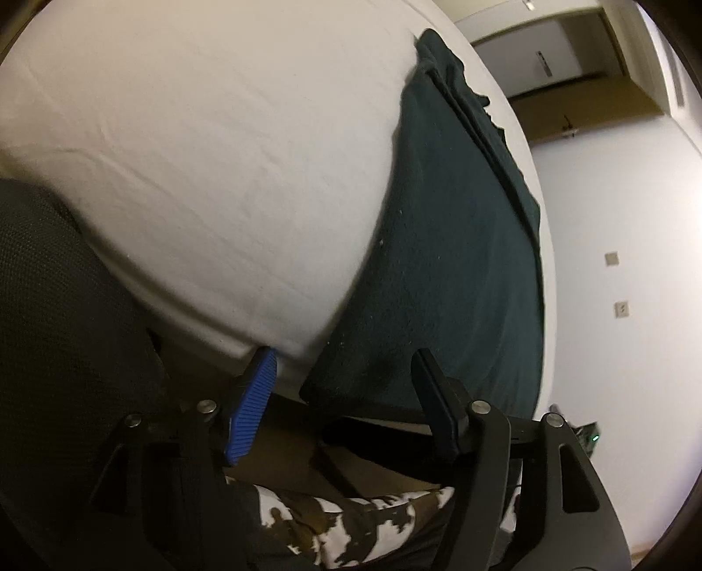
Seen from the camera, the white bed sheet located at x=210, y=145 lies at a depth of 79 mm.
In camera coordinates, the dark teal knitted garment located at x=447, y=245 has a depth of 172 mm.
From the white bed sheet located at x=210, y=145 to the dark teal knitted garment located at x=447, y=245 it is 152 mm.
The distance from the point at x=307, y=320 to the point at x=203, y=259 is 46 mm.
